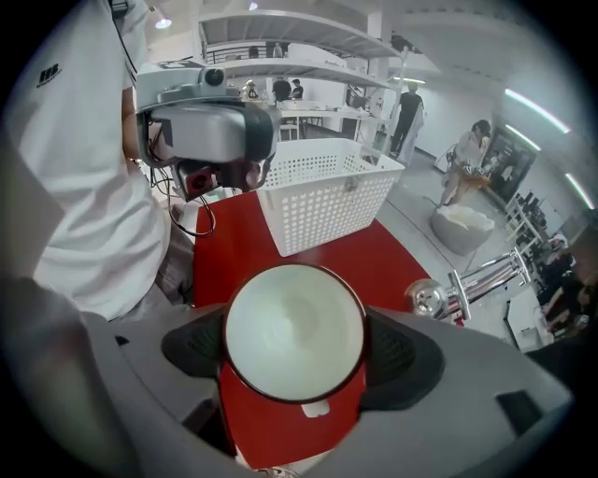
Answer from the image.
[INFO] the basket at pixel [326, 192] distance from lens: 9.8 inches
[INFO] the spot at pixel [250, 236] camera range: 16.7 inches
[INFO] the spot at pixel [390, 259] z-depth: 14.2 inches
[INFO] camera depth of the spot at pixel [424, 278]: 12.3 inches
[INFO] the spot at pixel [244, 198] compared to the spot at pixel [200, 276], nearer: The spot at pixel [200, 276]
[INFO] the spot at pixel [319, 142] depth estimate: 16.2 inches
